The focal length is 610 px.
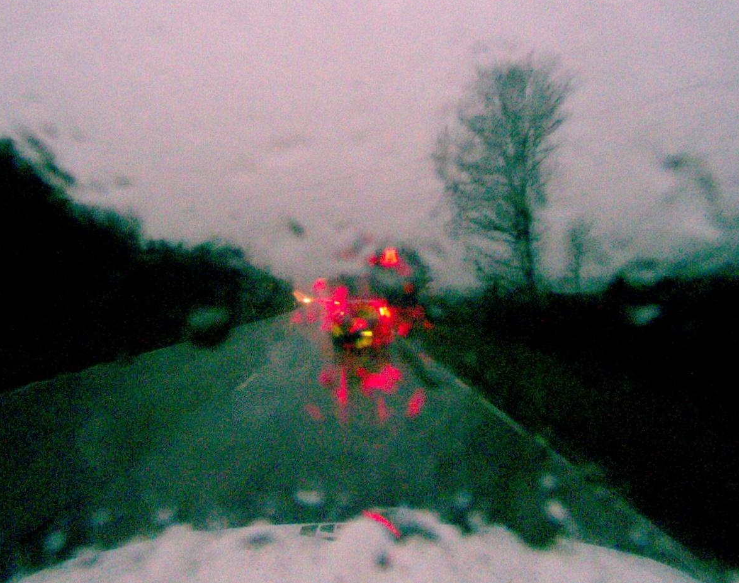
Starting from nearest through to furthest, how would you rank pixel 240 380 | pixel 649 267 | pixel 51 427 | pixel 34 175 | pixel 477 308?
pixel 51 427
pixel 240 380
pixel 649 267
pixel 34 175
pixel 477 308

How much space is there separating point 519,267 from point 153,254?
22.2 m

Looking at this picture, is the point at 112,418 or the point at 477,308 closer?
the point at 112,418

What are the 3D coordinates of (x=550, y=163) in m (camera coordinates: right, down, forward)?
(11.34, -7.93, 38.96)

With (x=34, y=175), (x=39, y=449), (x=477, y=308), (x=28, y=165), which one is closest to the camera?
(x=39, y=449)

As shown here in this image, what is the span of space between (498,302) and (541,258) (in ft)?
18.5

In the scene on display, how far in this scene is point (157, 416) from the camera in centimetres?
791

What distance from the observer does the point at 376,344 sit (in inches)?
659

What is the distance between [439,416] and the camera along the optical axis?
764 centimetres

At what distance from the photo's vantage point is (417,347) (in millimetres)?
17998

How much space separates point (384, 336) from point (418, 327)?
11032mm

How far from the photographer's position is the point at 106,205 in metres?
31.3

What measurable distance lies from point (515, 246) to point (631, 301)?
18.9 meters

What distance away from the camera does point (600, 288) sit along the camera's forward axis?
1657 centimetres

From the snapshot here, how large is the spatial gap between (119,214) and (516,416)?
1112 inches

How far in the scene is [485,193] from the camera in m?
34.9

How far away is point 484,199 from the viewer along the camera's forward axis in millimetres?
34999

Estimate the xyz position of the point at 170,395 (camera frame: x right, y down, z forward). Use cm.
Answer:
(-309, 161, 935)

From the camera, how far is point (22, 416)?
811 centimetres

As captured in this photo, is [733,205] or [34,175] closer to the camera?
[733,205]

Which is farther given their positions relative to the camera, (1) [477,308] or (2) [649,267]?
(1) [477,308]

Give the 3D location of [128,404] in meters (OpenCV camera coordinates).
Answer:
(-3.45, 1.61, 8.60)

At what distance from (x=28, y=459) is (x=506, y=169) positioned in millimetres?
29875
